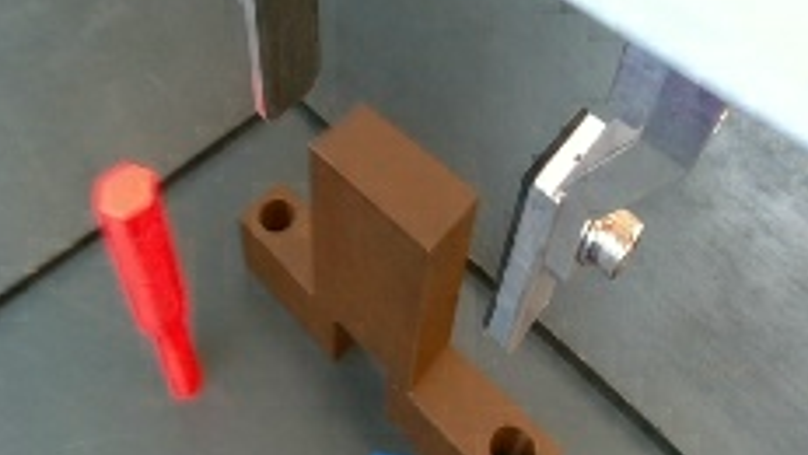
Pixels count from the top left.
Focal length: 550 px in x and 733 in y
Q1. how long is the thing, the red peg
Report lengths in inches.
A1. 3.9

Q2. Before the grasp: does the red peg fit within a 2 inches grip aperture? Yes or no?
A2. yes

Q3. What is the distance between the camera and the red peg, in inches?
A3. 7.7

